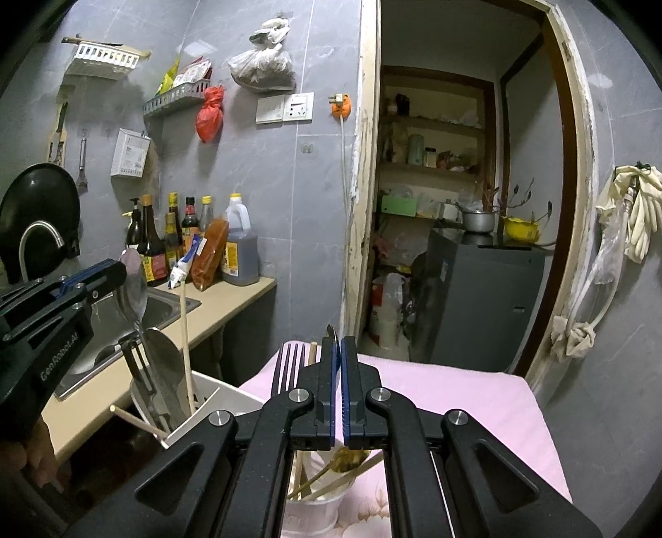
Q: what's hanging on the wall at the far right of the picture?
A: a pair of whitish gloves
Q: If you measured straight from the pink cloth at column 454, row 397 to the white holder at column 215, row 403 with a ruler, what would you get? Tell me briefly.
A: Roughly 327 millimetres.
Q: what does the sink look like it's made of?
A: stainless steel
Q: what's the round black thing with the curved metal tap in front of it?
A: a wok or pan
